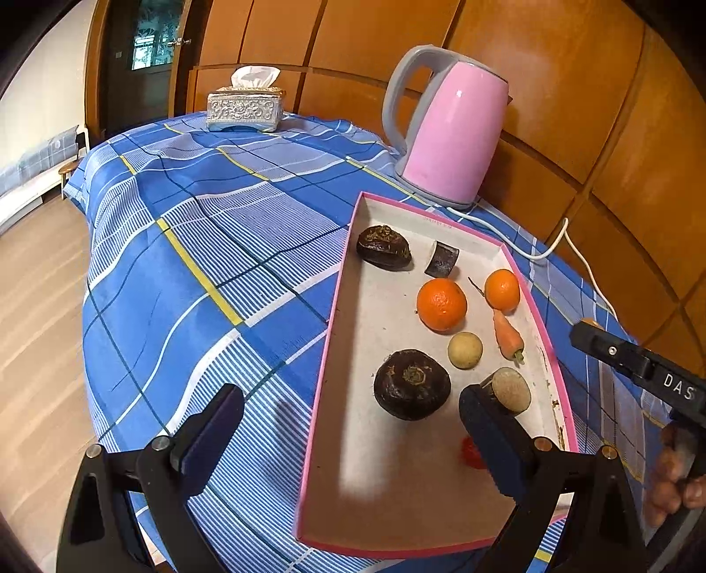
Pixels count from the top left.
**Question:** Estimate the true distance between pixel 298,83 and pixel 302,414.
A) 0.847 m B) 1.372 m
**Answer:** A)

**Question:** How much further away from here is pixel 298,83 than pixel 534,319?
A) 0.194 m B) 0.370 m C) 0.703 m
**Answer:** B)

**Question:** Distance from camera to pixel 302,414: does it exceed 0.21 m?
A) Yes B) No
**Answer:** B)

**Question:** Please report the distance between the lens and pixel 482,164.
A) 0.336 m B) 0.237 m
**Answer:** A)

**Question:** Tell me the distance between pixel 545,340 and pixel 482,164.
A) 0.133 m B) 0.029 m C) 0.062 m D) 0.287 m
**Answer:** D)

**Question:** Of the two, pixel 201,333 and pixel 545,340, which is closest to the camera?
A) pixel 545,340 B) pixel 201,333
**Answer:** B)

